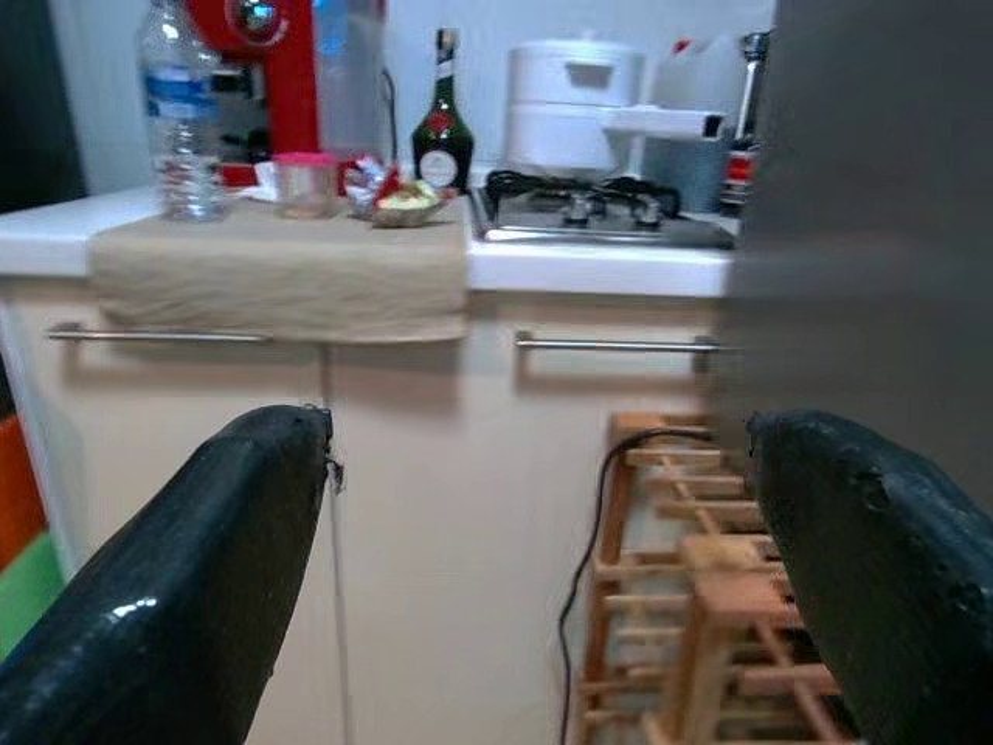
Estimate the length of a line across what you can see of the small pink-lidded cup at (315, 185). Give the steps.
True span ≈ 6.2 cm
Endpoints: (278, 185), (337, 185)
Apparent span = 337 − 278 = 59 px
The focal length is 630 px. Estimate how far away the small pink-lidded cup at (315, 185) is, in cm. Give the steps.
Distance = focal length × true span ÷ apparent span = 630 × 6.2 ÷ 59 = 66.2 cm
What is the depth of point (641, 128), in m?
0.79
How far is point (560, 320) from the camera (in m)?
0.60
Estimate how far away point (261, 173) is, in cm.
84.0
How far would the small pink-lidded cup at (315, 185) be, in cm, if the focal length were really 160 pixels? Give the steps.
Distance = focal length × true span ÷ apparent span = 160 × 6.2 ÷ 59 = 16.8 cm
